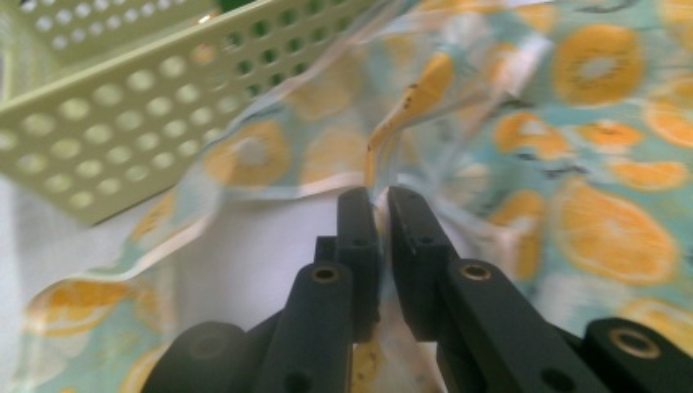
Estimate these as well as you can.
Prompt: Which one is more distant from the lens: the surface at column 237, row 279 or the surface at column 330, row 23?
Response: That's the surface at column 330, row 23.

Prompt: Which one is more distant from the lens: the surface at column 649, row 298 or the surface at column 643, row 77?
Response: That's the surface at column 643, row 77.

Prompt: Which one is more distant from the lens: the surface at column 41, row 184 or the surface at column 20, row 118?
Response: That's the surface at column 41, row 184.

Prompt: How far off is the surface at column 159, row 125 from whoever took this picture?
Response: I'd estimate 0.176 m.

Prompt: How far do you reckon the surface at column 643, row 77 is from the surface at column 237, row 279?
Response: ~0.225 m

